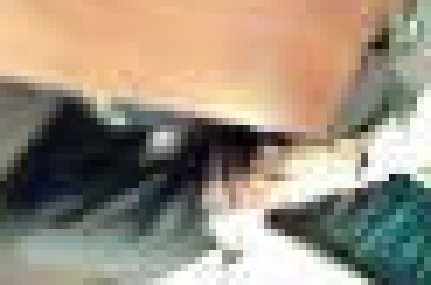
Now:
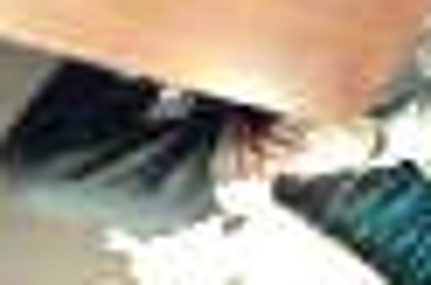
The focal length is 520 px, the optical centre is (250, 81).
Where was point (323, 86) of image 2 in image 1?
[283, 94]
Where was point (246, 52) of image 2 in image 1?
[196, 64]
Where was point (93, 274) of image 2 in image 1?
out of view
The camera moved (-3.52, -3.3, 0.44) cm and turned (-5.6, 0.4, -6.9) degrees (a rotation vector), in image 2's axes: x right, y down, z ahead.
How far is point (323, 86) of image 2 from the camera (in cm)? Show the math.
Match in image 1: (283, 94)
Lens distortion: small
Without the rotation = (283, 94) rotated by (5.6, -0.4, 6.9) degrees = (281, 47)
Shift in x = 281 − 323 = -42 px
Pixels from centre = 281 − 250 = 31 px
Depth = (focal length × move right − pixels from centre × move ahead) / shift = (520 × (-3.52) − 31 × 0.44) / (-42) = (-1830.4 − 13.64) / (-42) = -1844.04 / (-42) = 43.9 cm
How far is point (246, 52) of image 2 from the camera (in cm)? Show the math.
Match in image 1: (196, 64)
Lens distortion: small
Without the rotation = (196, 64) rotated by (5.6, -0.4, 6.9) degrees = (197, 6)
Shift in x = 197 − 246 = -49 px
Pixels from centre = 197 − 250 = -53 px
Depth = (focal length × move right − pixels from centre × move ahead) / shift = (520 × (-3.52) − (-53) × 0.44) / (-49) = (-1830.4 − (-23.32)) / (-49) = -1807.08 / (-49) = 36.9 cm
